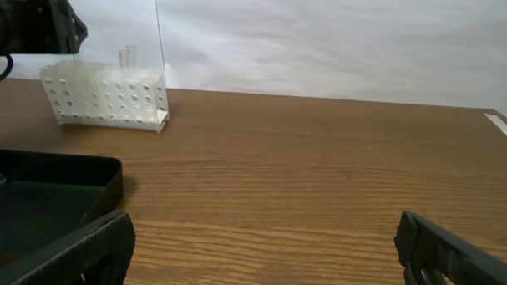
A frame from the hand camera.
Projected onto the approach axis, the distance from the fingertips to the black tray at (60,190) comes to 19 cm.
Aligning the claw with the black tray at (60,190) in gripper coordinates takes 26 cm to the left and 14 cm down.
